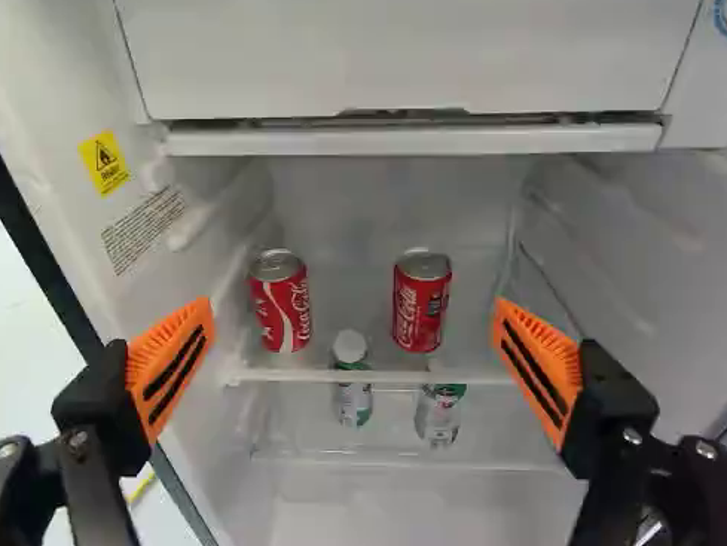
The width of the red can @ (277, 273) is 5.3 cm.
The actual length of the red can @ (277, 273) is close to 11.1 cm.
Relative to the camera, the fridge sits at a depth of 21.2 cm.
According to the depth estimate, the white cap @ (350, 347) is 43.5 cm from the camera.
